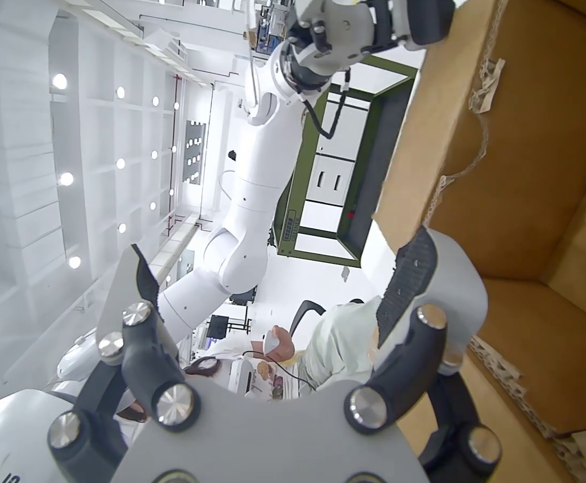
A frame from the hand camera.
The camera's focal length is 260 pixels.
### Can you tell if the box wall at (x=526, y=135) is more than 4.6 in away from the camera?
Yes

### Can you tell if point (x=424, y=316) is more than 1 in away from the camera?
Yes

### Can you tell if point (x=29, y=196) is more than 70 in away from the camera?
Yes

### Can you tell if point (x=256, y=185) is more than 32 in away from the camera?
No

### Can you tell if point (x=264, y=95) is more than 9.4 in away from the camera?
Yes

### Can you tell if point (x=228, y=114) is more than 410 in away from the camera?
No

